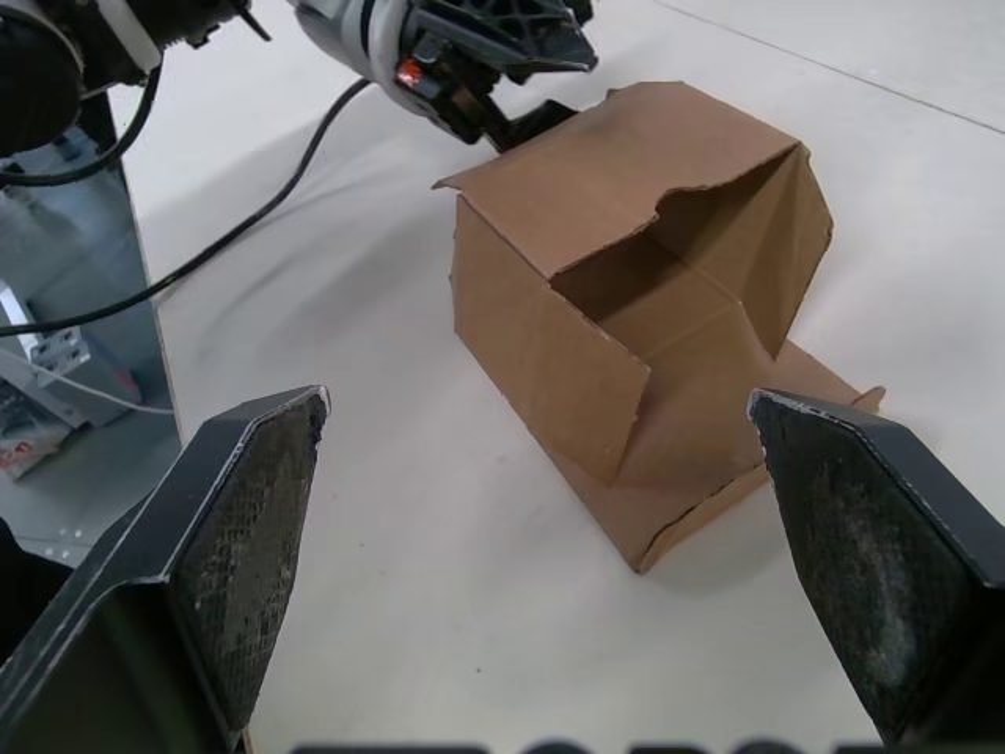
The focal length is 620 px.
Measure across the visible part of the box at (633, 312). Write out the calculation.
Actual size ≈ 12.9 cm
Endpoints: (509, 400), (817, 183)
Size in pixels = √((817 - 509)² + (400 - 183)²) = 377 px
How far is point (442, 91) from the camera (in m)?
0.228
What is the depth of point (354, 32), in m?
0.232
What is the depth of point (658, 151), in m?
0.207
